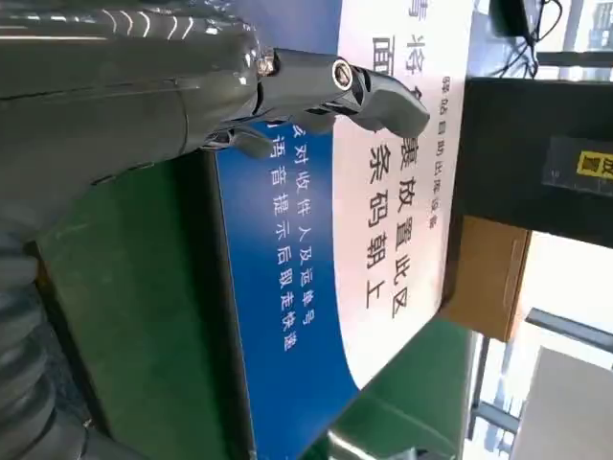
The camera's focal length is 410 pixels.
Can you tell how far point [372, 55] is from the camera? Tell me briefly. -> Measured from the camera, point [372, 55] is 248 mm away.
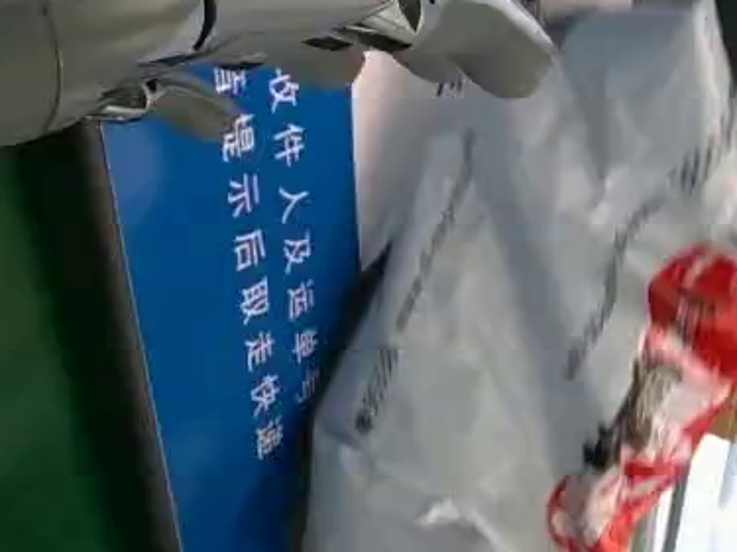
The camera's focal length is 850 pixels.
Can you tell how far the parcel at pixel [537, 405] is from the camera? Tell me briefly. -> Measured from the camera, the parcel at pixel [537, 405] is 259 mm away.
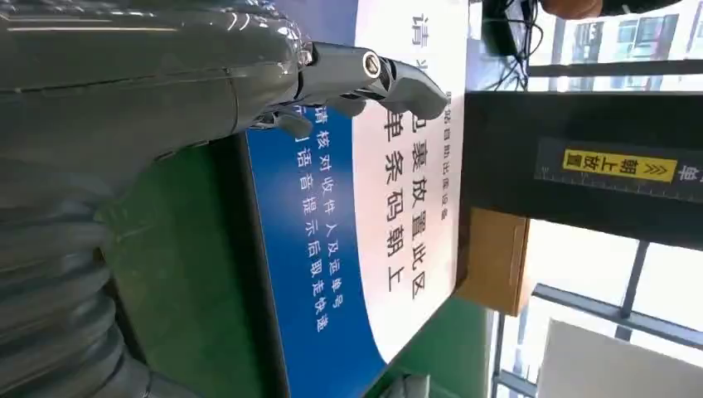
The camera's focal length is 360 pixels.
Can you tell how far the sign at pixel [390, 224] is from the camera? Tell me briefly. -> Measured from the camera, the sign at pixel [390, 224] is 303 mm away.
